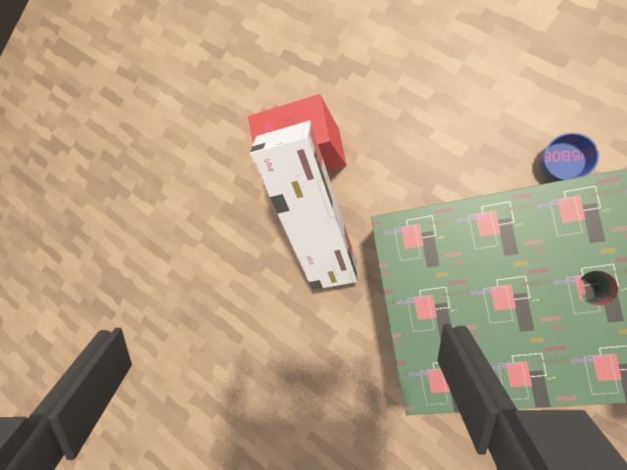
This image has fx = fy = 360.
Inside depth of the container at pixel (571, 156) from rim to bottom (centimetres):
1.5
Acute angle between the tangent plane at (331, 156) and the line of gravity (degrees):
0
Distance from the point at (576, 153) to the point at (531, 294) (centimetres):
14.7
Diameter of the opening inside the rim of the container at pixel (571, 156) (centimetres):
3.7
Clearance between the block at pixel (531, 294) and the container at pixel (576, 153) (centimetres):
0.4
